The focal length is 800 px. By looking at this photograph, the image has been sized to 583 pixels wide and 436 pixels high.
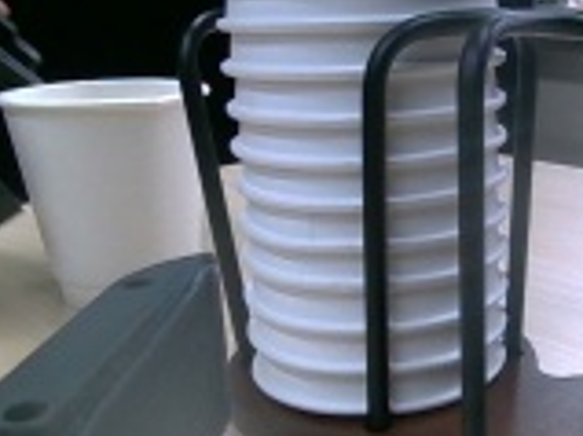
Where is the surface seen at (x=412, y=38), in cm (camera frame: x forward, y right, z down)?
(20.2, 3.1, -4.6)

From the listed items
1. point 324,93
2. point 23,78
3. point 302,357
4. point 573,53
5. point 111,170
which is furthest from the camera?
point 573,53

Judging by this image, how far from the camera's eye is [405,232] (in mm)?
223

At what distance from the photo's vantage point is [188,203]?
38.2 cm

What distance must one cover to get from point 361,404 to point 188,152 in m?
0.175

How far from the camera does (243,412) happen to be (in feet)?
0.838

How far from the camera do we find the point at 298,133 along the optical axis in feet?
0.727

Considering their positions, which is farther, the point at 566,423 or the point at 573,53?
the point at 573,53

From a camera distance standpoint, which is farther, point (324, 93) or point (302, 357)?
point (302, 357)

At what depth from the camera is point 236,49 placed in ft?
0.767

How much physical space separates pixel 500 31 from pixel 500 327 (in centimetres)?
10.8

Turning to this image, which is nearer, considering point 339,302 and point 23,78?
point 339,302

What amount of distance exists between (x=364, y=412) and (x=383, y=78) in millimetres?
99

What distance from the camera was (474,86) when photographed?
0.585 ft

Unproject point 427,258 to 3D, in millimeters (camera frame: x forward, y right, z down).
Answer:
(226, 39, 12)

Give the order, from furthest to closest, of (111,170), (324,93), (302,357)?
(111,170)
(302,357)
(324,93)

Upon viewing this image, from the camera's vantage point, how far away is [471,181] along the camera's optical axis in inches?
7.24

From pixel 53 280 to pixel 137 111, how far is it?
0.115 m

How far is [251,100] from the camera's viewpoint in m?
0.230

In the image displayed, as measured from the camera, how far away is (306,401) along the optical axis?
0.244 meters

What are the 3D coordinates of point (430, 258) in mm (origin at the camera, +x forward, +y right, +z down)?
(226, 40, 12)

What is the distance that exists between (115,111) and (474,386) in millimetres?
208

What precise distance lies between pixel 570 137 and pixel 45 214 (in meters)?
1.515
